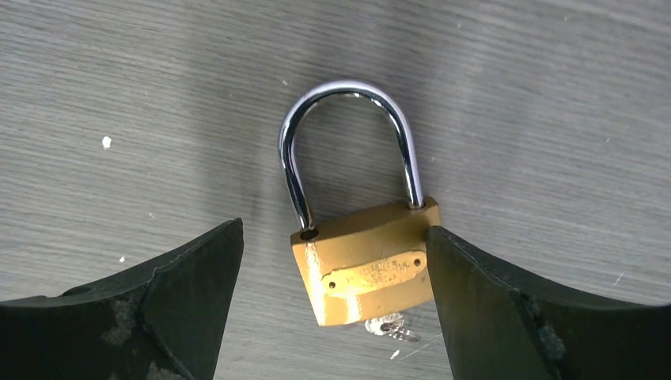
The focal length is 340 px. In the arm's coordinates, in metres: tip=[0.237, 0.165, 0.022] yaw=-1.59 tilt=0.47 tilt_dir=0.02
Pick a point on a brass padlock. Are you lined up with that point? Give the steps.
Brass padlock: pixel (359, 252)
Spot straight below the gripper: (330, 227)
Gap right in the picture ≈ 0.012 m
Gap up in the picture ≈ -0.010 m
Picture right, in the arm's axes = (cos(yaw), sin(yaw)) = (cos(-1.59), sin(-1.59)) = (-0.019, -1.000)
Picture up, in the arm's axes = (-sin(yaw), cos(yaw)) = (1.000, -0.019)
Move = gap right * picture right + gap up * picture up = 0.012 * (-0.019, -1.000) + (-0.010) * (1.000, -0.019) = (-0.010, -0.012) m
Target = tip + move = (0.237, 0.165) + (-0.010, -0.012) = (0.227, 0.153) m
Length of the move = sqrt((-0.010)^2 + (-0.012)^2) = 0.016 m
Lined up (within 0.02 m)? 0.016 < 0.02, so yes
